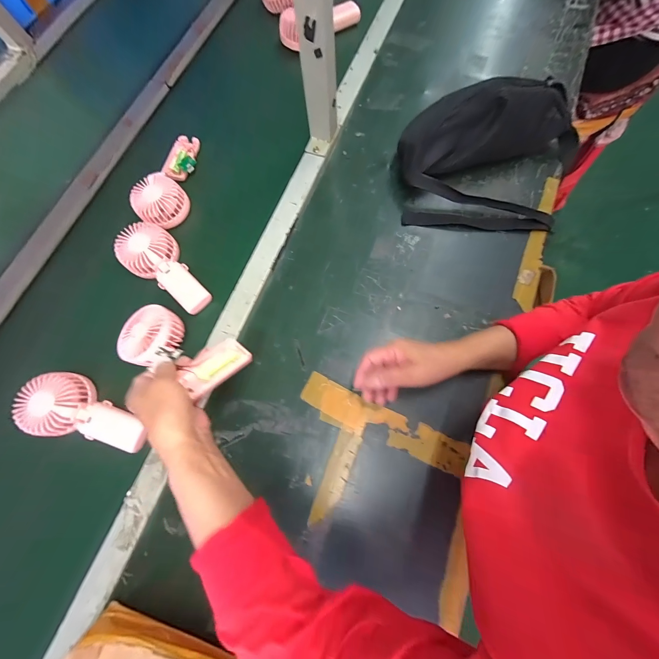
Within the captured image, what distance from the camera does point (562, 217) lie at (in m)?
1.274

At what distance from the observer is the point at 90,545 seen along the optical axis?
26.62 inches

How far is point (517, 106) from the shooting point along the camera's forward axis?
1.364 ft

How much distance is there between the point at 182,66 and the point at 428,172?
1.912 ft

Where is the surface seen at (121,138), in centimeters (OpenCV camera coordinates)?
(-42.0, -38.6, 56.4)

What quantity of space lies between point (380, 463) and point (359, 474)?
0.042 m

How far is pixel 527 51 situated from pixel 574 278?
2.974 ft

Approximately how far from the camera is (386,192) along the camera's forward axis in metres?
0.500

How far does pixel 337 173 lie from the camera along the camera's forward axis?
514 millimetres

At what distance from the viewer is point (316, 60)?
40.1 cm

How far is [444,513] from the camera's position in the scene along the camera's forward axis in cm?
42.5

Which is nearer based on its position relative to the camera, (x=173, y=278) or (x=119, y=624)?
(x=119, y=624)

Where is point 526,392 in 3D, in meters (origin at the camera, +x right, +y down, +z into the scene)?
(0.184, 0.059, 0.261)

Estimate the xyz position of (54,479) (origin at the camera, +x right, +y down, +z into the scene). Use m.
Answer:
(-0.690, 0.376, 0.702)

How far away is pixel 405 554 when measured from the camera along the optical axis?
1.236ft

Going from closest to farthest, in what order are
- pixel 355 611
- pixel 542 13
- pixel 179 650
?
1. pixel 355 611
2. pixel 179 650
3. pixel 542 13

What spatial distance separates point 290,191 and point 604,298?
48.2 centimetres

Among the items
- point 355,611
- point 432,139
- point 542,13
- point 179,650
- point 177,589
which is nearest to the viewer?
point 355,611

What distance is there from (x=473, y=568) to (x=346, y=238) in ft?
1.451

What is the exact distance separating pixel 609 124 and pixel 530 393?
1.053 meters

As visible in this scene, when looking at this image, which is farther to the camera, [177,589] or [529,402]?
[177,589]

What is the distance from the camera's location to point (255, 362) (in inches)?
16.88

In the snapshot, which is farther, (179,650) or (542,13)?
(542,13)
